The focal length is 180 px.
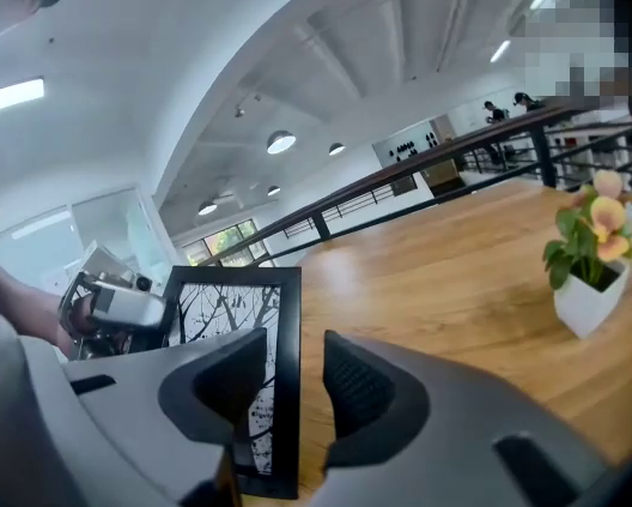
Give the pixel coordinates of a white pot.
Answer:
[588,306]

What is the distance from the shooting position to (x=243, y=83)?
81.54 inches

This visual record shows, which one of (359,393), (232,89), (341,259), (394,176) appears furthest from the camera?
(232,89)

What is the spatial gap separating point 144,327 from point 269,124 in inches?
185.39

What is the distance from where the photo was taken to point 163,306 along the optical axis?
0.09 m

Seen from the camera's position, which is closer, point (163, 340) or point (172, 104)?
point (163, 340)

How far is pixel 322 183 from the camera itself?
603.1 cm

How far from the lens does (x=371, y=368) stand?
0.07m

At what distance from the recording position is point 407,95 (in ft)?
12.57

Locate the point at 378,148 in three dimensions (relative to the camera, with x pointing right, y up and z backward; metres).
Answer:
(2.171, 3.474, -5.402)

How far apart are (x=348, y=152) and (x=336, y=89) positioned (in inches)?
84.29

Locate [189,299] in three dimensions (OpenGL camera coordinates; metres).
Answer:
(-0.090, -0.034, -0.110)

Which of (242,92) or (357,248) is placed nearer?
(357,248)

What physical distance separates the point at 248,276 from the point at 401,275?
0.35 meters

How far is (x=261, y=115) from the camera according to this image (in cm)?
311.1

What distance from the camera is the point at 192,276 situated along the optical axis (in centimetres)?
11.9

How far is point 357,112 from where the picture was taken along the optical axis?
4.44 meters

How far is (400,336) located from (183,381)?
0.27m
